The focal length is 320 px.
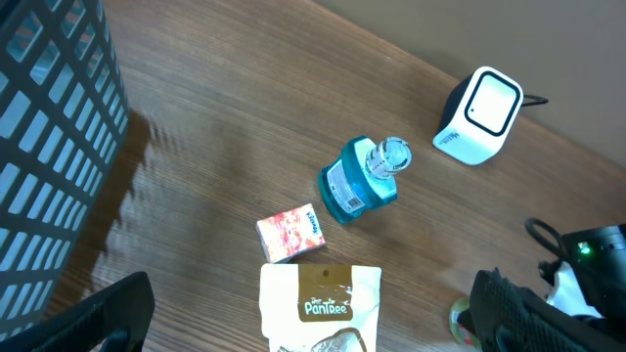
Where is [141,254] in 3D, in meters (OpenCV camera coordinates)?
(-0.196, 0.089, 0.359)

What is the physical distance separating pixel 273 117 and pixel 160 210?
0.19 metres

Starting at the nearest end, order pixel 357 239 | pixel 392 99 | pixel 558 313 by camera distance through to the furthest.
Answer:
pixel 558 313, pixel 357 239, pixel 392 99

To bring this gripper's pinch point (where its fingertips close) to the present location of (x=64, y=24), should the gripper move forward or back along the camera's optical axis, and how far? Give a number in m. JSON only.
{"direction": "forward", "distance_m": 0.098}

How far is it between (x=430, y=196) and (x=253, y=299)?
0.29 m

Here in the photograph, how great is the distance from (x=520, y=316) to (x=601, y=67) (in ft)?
1.92

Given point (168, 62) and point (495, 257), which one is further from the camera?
point (495, 257)

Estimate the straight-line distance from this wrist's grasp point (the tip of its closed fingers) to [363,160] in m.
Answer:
0.23

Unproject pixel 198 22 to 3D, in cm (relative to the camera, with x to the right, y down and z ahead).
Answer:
(-17.1, -22.8, 46.7)

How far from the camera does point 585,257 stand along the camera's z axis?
255mm

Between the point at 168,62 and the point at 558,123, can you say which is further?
the point at 558,123

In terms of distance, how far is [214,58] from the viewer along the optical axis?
1.498 ft

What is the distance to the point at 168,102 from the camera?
41.9 centimetres

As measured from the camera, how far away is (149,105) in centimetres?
41.1

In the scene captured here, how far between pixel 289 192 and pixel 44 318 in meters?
0.29

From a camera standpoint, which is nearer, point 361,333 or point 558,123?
point 361,333

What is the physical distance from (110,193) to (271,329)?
0.801ft

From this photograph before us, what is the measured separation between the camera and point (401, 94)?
1.726 feet

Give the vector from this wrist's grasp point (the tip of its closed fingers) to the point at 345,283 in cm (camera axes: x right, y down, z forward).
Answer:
(4.0, 9.6, 28.9)

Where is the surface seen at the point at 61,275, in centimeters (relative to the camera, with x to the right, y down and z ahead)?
(-25.1, 9.8, 31.2)

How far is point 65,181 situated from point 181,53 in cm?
26.3

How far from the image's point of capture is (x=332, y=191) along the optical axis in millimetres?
390

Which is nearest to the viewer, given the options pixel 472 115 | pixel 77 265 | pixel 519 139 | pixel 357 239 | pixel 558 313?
pixel 558 313

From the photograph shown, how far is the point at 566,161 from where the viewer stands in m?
0.58

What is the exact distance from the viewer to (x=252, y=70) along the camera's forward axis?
467 mm

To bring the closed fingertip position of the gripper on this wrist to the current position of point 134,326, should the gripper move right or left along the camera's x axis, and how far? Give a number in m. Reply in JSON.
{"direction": "left", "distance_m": 0.048}

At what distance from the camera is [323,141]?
462 millimetres
